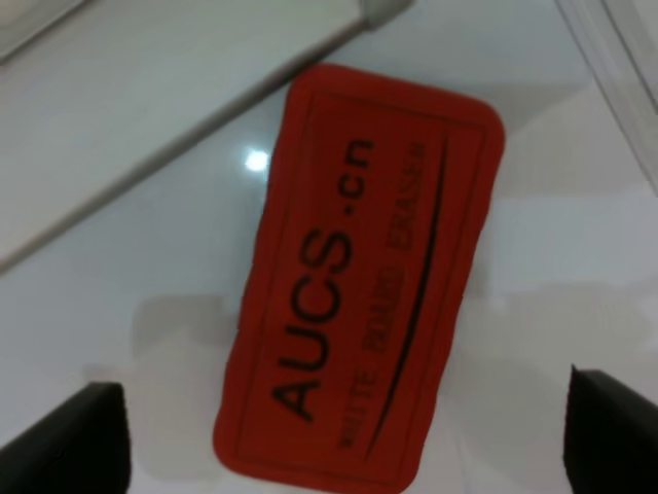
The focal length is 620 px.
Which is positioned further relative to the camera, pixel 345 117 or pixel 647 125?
pixel 647 125

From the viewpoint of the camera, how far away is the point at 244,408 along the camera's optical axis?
170 mm

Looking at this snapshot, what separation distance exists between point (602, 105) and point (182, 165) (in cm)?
13.1

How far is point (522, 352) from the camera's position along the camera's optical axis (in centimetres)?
19.9

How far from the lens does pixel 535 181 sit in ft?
0.637

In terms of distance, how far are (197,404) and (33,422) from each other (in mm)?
53

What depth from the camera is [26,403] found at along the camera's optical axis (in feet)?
0.651

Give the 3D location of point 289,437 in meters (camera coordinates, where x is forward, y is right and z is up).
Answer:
(0.172, -0.010, -0.052)

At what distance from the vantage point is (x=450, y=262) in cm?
16.4

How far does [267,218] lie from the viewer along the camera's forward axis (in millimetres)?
161

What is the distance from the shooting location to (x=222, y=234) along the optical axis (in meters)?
0.194

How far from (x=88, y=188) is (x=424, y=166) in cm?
10.2

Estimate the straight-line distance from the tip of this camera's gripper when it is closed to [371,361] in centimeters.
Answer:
4.9

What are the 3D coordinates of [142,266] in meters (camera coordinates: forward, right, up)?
(0.195, -0.058, -0.005)

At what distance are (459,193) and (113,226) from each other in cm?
10.6

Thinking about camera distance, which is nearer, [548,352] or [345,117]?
[345,117]

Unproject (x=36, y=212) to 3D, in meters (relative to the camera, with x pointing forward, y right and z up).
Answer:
(0.191, -0.089, 0.012)

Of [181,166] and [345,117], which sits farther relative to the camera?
[181,166]

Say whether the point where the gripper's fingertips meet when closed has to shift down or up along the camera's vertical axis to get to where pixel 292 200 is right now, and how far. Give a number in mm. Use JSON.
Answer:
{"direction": "up", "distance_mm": 44}

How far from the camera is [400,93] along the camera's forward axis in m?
0.157

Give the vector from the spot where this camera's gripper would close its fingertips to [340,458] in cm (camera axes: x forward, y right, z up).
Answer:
(5.4, -0.1, -2.7)

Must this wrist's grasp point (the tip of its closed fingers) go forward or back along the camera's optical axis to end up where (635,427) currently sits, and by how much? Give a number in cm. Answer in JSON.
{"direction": "back", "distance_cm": 2.4}

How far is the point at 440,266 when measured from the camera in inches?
6.46

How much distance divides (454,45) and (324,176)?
0.218ft
